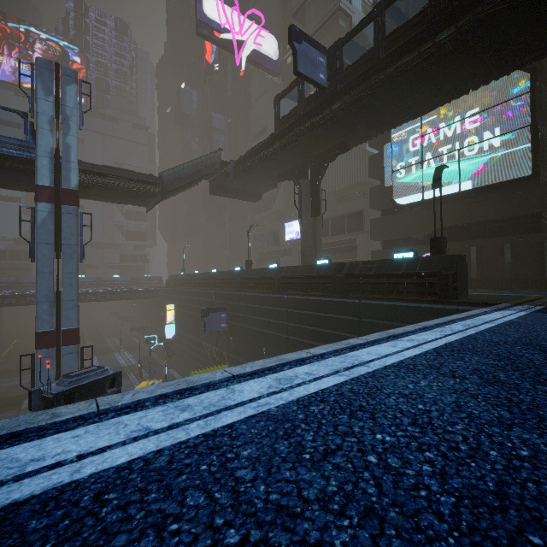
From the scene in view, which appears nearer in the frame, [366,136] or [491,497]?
[491,497]

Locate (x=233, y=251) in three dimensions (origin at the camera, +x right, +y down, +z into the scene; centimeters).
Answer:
(-822, -451, 5656)

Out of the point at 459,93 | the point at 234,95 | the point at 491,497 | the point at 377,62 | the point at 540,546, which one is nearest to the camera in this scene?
the point at 540,546

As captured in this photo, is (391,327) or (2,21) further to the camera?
(2,21)

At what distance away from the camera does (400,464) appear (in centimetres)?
156

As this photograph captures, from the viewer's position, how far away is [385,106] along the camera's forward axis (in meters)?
16.1

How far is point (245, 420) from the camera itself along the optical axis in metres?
2.08

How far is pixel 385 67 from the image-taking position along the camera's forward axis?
14.0 metres

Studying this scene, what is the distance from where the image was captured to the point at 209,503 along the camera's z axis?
4.31 ft

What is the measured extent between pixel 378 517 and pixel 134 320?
236ft

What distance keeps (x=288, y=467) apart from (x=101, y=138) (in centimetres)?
9680

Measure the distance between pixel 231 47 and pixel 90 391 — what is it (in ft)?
154

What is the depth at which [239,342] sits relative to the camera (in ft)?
82.0

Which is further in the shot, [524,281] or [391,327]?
[524,281]

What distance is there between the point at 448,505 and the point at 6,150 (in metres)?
24.9

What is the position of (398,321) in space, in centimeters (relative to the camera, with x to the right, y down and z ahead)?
(592, 228, 1294)

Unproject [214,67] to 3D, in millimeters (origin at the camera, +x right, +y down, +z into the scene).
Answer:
(-13573, -47654, 63406)

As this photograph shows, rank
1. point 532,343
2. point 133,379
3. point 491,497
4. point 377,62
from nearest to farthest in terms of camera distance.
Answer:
point 491,497 < point 532,343 < point 377,62 < point 133,379

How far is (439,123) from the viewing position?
20.9 meters

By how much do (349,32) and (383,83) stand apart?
4.32 m

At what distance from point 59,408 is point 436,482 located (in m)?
2.78

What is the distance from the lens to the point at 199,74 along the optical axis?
68.5 m

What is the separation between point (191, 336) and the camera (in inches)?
1385
